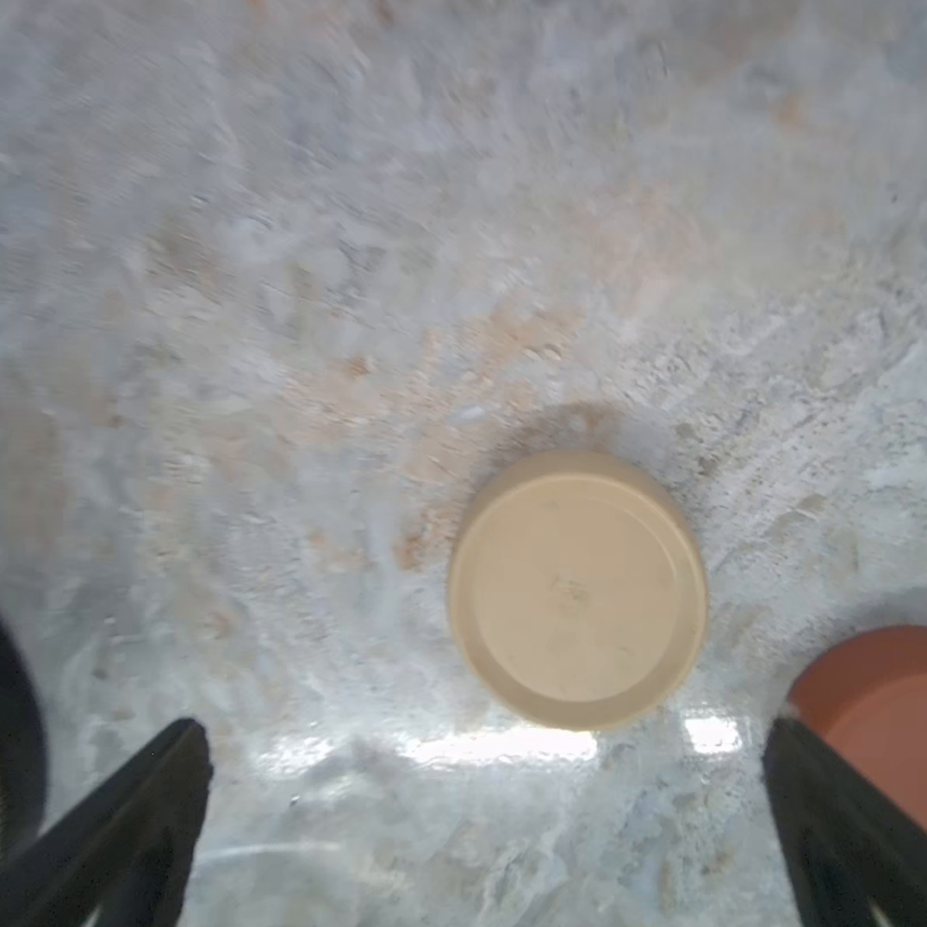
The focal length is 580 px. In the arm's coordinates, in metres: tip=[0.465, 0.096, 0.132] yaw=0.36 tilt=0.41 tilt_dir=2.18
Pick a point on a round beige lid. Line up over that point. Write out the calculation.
Round beige lid: pixel (576, 591)
Spot straight below the gripper: (530, 569)
Offset right in the picture ≈ 0.016 m
Offset up in the picture ≈ -0.007 m
Picture right, in the arm's axes = (cos(yaw), sin(yaw)) = (cos(0.36), sin(0.36)) = (0.936, 0.352)
Picture up, in the arm's axes = (-sin(yaw), cos(yaw)) = (-0.352, 0.936)
Move = offset right × picture right + offset up × picture up = 0.016 × (0.936, 0.352) + (-0.007) × (-0.352, 0.936) = (0.017, -0.001) m
Target = tip + move = (0.465, 0.096) + (0.017, -0.001) = (0.482, 0.095) m
Distance to move = √(0.017² + (-0.001)²) = 0.017 m
Lined up already (within 0.02 m)? 0.017 < 0.02, so yes
